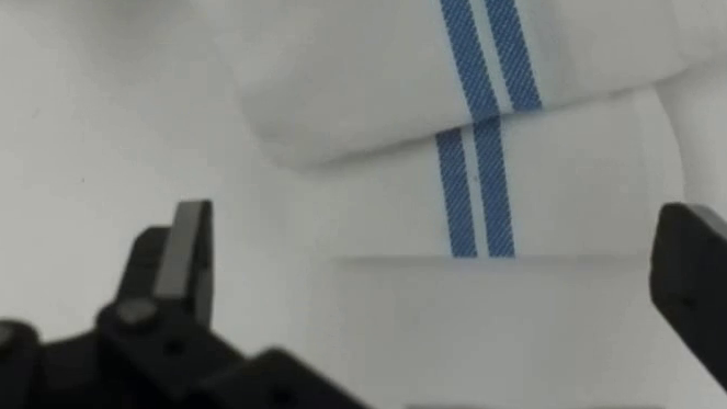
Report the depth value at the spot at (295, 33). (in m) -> Its depth is about 0.296 m.
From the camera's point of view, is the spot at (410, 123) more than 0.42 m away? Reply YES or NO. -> NO
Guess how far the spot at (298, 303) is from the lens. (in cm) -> Depth: 40.1 cm.
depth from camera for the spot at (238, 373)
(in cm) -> 9.7 cm, roughly.
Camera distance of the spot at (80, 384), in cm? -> That's 10.8 cm.
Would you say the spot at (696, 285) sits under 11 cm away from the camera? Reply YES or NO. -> NO
